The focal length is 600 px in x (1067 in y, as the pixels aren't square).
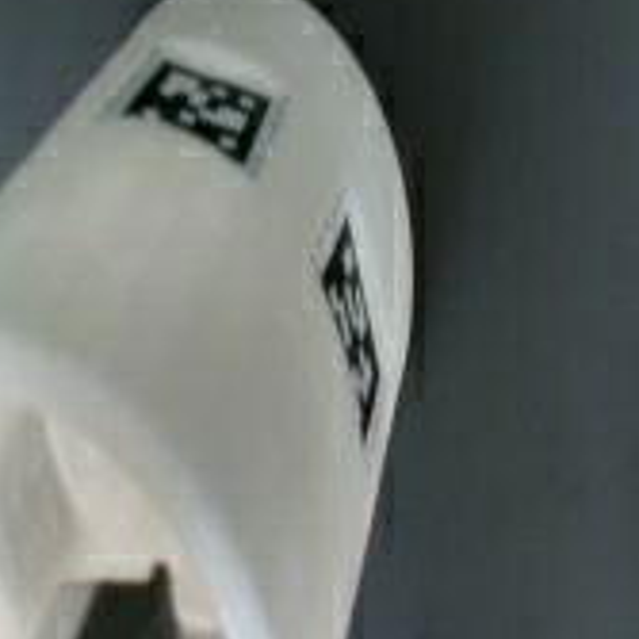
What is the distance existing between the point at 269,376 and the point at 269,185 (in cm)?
2.4

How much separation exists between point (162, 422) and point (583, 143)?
120 mm

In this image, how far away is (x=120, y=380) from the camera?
0.068 metres

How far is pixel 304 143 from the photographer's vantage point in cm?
11.3

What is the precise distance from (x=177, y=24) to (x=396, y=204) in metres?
0.060

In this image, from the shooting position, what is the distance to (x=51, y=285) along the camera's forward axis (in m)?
0.072

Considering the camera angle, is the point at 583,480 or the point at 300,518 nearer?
the point at 300,518

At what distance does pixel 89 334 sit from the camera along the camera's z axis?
0.070 meters

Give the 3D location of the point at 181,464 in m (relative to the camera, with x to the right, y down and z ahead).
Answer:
(-0.015, 0.009, 0.069)

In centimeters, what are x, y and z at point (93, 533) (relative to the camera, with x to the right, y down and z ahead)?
(-5.1, 2.7, 14.2)

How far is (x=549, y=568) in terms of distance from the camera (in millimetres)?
172

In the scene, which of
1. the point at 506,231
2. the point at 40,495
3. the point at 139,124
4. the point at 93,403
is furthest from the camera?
the point at 506,231

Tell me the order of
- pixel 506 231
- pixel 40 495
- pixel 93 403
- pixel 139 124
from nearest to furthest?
pixel 93 403, pixel 139 124, pixel 40 495, pixel 506 231

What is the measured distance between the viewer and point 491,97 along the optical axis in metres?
0.149

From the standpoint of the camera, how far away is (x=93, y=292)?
0.239 ft

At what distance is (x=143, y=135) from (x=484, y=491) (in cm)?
11.4

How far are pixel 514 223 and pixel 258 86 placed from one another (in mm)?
75

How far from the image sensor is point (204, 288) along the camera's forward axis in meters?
0.081

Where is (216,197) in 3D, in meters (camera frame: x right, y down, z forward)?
(-0.015, -0.010, 0.091)

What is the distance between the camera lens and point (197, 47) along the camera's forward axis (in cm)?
11.1

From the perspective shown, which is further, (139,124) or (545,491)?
(545,491)

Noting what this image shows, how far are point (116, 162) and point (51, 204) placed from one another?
0.033 feet

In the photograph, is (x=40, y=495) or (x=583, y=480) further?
(x=583, y=480)
